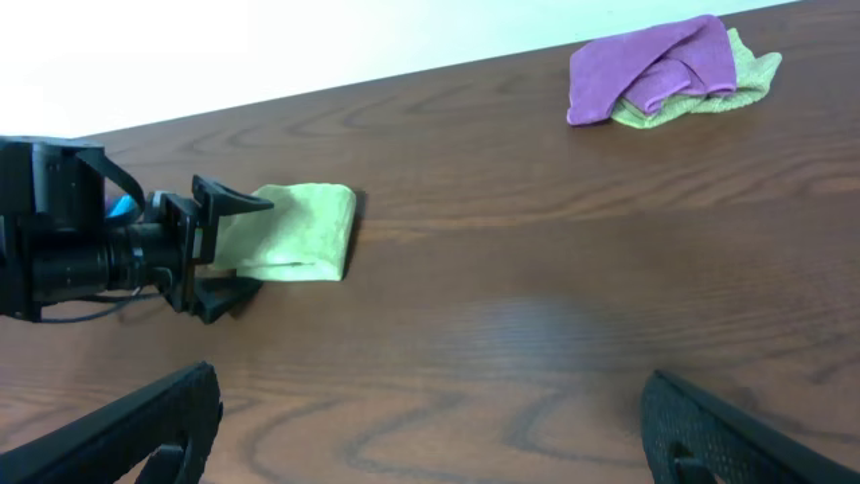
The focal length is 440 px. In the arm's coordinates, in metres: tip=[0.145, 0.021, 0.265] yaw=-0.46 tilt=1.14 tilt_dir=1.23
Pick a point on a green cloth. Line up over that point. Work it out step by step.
Green cloth: at (282, 244)
Going straight down, the gripper lands: below the picture
Error right in the picture ≈ -0.222 m
Error up in the picture ≈ 0.264 m
Picture right, in the arm's axes = (cos(yaw), sin(yaw)) = (cos(-0.46), sin(-0.46)) = (0.896, -0.444)
Picture up, in the arm's axes = (-sin(yaw), cos(yaw)) = (0.444, 0.896)
Move = error right × picture right + error up × picture up = -0.222 × (0.896, -0.444) + 0.264 × (0.444, 0.896) = (-0.082, 0.335) m
New position = tip + move = (0.145, 0.021) + (-0.082, 0.335) = (0.063, 0.356) m
Distance to move = √((-0.082)² + 0.335²) = 0.345 m
Already lined up (within 0.02 m)? 0.345 ≥ 0.02, so no
